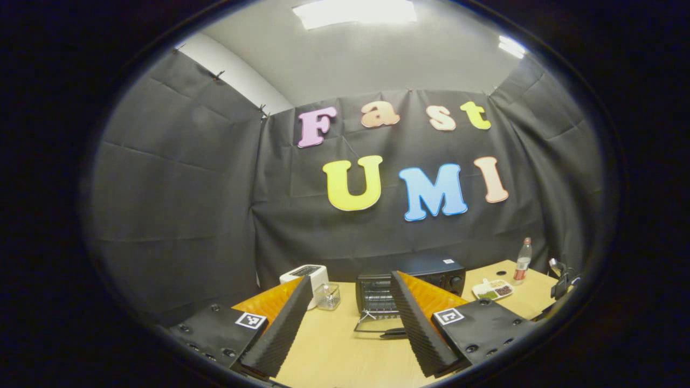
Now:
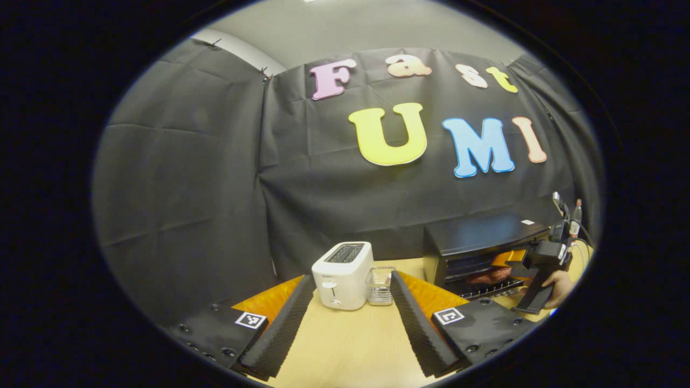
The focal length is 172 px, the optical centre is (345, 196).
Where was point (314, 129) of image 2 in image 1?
[296, 174]
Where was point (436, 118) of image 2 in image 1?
[395, 168]
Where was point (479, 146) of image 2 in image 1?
[431, 192]
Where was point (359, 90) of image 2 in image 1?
[335, 140]
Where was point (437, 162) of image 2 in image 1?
[390, 207]
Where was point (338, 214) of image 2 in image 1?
[308, 244]
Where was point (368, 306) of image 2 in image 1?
[316, 312]
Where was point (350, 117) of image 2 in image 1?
[324, 168]
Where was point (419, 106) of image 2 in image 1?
[380, 159]
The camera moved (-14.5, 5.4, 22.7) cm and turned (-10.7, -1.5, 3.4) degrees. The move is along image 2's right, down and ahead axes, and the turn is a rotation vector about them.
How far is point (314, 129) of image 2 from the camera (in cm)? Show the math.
In image 1: (296, 174)
Lens distortion: too large to triangulate
Depth by eye ~ 83.2 cm
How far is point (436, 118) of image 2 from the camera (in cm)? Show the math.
In image 1: (395, 168)
Lens distortion: too large to triangulate
Depth by eye ~ 67.1 cm
